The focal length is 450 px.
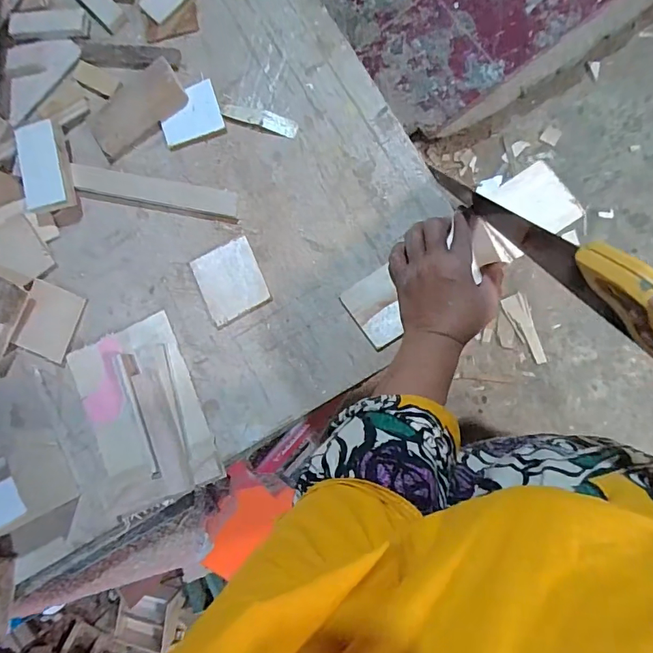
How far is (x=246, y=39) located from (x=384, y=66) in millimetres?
667

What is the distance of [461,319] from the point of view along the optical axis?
16.88 inches

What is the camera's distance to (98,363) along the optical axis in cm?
52.9

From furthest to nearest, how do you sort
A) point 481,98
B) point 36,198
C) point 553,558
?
point 481,98, point 36,198, point 553,558

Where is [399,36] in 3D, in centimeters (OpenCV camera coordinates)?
(17.7, -70.7, 108.5)

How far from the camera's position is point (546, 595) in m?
0.168

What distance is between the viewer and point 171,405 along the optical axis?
0.508m

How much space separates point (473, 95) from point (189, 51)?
751 millimetres

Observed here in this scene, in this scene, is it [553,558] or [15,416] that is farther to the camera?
[15,416]

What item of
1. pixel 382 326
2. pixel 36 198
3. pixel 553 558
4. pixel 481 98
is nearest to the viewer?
pixel 553 558

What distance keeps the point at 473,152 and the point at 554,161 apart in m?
0.198

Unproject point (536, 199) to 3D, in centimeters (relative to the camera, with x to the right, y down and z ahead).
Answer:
(22.3, -13.5, 47.3)

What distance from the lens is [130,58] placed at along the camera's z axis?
540 mm

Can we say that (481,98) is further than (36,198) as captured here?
Yes

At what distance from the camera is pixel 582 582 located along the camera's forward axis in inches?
6.72

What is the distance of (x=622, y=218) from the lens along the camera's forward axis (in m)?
1.083

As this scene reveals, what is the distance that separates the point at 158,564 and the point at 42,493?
0.196 meters

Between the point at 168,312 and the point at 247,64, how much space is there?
1.019 feet

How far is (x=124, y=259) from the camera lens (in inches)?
21.22

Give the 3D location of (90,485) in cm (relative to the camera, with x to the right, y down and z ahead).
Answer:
(-28.1, 19.0, 53.0)

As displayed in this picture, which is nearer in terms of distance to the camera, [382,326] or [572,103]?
[382,326]

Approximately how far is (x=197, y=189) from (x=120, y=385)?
0.245m

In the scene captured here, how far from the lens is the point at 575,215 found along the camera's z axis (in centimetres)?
46.1
